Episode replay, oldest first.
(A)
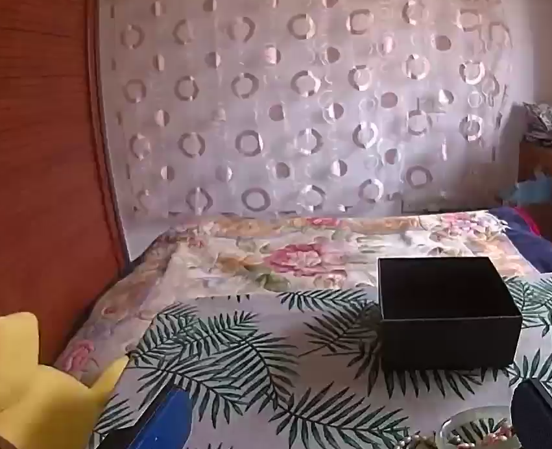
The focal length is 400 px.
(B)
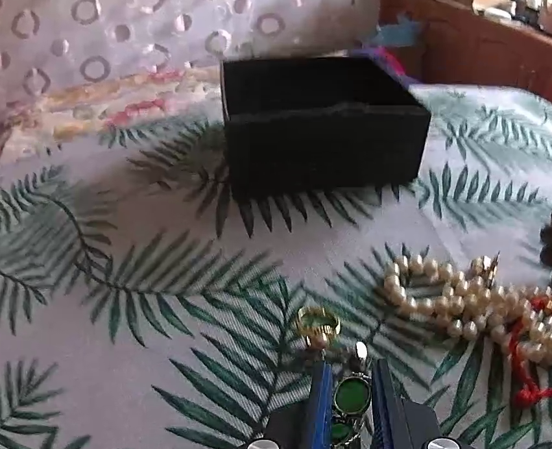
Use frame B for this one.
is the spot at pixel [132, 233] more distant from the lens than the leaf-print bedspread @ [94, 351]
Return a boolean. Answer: true
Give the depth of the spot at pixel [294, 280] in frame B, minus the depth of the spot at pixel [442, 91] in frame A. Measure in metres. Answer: -1.80 metres
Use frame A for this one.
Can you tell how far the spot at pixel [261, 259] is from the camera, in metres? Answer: approx. 1.29 metres
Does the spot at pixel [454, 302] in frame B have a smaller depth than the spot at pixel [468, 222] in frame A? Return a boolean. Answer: true
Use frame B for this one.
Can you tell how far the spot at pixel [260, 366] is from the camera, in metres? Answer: approx. 0.16 metres
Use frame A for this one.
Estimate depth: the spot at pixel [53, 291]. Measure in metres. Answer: approx. 0.95 metres
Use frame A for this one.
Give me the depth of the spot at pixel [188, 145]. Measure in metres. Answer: approx. 2.20 metres
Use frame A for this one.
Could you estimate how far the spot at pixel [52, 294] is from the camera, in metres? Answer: approx. 0.94 metres
